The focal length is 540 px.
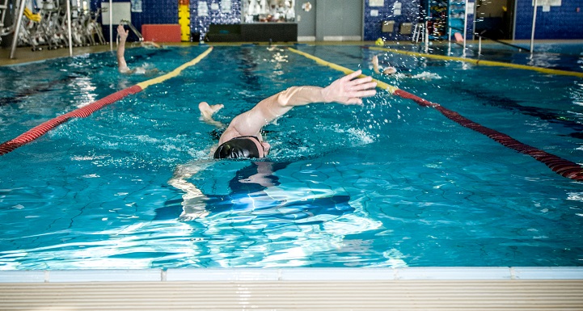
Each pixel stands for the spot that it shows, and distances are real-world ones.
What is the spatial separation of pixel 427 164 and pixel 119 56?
21.0 ft

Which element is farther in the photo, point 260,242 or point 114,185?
point 114,185

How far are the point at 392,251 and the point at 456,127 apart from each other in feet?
10.4

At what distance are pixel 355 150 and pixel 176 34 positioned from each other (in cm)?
1896

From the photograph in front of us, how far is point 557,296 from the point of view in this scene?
60.7 inches

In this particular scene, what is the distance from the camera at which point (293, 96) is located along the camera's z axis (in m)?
3.05

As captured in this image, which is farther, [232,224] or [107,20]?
[107,20]

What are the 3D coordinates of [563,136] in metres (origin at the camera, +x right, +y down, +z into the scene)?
(2.37, -0.16, 4.73)

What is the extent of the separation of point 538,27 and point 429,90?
1738 cm

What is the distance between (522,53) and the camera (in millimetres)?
14328

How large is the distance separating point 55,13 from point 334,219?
617 inches

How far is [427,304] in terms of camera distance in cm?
151

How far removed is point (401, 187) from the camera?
10.6 ft

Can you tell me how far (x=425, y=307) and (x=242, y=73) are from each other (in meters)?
9.32

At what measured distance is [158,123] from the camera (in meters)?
5.51

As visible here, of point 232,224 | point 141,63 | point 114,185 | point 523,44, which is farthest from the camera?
point 523,44

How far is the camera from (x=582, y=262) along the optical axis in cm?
215

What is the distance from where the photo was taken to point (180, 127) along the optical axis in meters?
5.36

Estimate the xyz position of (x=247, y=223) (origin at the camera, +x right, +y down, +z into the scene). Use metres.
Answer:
(-0.21, 0.33, 2.65)

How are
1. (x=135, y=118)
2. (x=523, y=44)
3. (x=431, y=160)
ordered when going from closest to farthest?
1. (x=431, y=160)
2. (x=135, y=118)
3. (x=523, y=44)

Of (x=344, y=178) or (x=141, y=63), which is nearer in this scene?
(x=344, y=178)

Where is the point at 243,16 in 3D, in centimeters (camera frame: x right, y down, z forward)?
(-204, -596, 2327)

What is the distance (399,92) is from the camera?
24.5ft
